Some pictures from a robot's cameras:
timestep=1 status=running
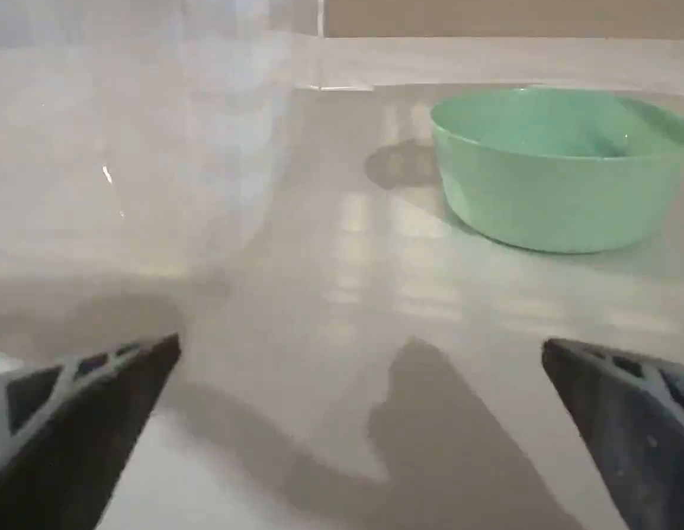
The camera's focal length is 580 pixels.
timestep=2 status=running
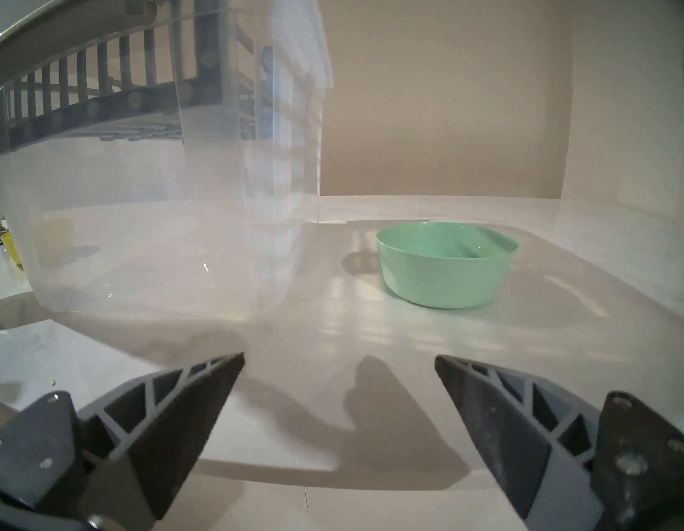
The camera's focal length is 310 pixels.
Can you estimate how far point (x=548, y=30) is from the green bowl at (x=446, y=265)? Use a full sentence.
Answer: The segment joining the green bowl at (x=446, y=265) and point (x=548, y=30) has a length of 130.9 cm.
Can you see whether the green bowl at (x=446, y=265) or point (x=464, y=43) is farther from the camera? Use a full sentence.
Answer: Of the green bowl at (x=446, y=265) and point (x=464, y=43), the more distant from the viewpoint is point (x=464, y=43).
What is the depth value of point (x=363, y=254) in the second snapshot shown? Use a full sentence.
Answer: The range from the camera to point (x=363, y=254) in the second snapshot shown is 36.6 cm.
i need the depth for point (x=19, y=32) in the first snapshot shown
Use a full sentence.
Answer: From the look of it, point (x=19, y=32) in the first snapshot shown is 17.7 cm from the camera.
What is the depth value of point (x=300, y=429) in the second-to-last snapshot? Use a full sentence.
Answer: The distance between the lens and point (x=300, y=429) in the second-to-last snapshot is 15.6 cm.
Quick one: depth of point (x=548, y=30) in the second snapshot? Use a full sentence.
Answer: The estimated depth of point (x=548, y=30) in the second snapshot from the camera is 91.4 cm.
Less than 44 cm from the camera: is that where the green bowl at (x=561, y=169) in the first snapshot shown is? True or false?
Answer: True.
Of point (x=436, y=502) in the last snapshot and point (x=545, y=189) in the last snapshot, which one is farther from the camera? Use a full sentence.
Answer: Out of point (x=545, y=189) in the last snapshot and point (x=436, y=502) in the last snapshot, the one further from the camera is point (x=545, y=189) in the last snapshot.
